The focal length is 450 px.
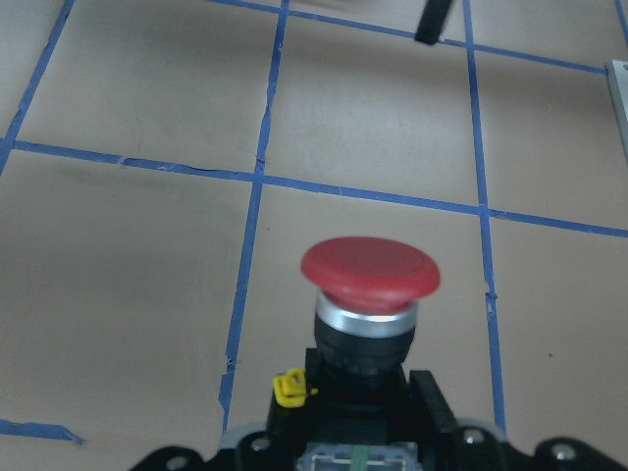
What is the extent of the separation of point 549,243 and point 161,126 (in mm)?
422

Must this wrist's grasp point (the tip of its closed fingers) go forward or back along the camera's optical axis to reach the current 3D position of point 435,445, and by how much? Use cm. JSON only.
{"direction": "back", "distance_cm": 3.8}

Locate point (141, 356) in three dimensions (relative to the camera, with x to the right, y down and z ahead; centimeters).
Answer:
(-14.4, 9.8, 37.5)

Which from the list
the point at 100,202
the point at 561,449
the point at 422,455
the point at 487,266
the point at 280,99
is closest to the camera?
the point at 561,449

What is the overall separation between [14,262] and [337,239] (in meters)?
0.37

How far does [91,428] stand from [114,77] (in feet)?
1.13

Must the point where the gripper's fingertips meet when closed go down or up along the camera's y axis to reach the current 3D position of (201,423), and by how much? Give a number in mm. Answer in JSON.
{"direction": "down", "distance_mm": 91}

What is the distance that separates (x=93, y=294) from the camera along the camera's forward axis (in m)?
0.39

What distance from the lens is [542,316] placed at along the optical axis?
0.44 meters

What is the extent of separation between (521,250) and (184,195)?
344mm

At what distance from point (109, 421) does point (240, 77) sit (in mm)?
363

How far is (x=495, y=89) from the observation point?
0.56 m

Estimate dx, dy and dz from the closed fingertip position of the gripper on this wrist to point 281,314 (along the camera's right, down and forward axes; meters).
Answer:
(-0.044, 0.011, 0.246)

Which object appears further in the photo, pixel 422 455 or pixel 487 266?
pixel 487 266

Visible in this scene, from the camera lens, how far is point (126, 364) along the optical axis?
37.1cm

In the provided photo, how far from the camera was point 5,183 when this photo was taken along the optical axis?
0.41m

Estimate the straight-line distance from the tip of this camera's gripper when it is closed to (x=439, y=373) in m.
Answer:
0.27

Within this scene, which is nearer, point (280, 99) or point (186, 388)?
point (186, 388)

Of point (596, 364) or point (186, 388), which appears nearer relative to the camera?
point (186, 388)

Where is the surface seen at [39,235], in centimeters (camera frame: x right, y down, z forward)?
(-24.5, -0.1, 40.1)

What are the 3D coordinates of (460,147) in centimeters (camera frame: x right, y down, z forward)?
(16.2, -10.1, 51.2)

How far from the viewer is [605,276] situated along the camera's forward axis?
1.551ft

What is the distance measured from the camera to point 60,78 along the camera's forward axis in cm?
46.9

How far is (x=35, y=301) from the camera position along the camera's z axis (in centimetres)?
37.9

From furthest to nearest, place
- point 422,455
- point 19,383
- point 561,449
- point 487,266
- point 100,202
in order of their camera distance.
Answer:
point 487,266
point 100,202
point 19,383
point 422,455
point 561,449

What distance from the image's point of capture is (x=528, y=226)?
0.48 meters

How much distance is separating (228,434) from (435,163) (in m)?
0.34
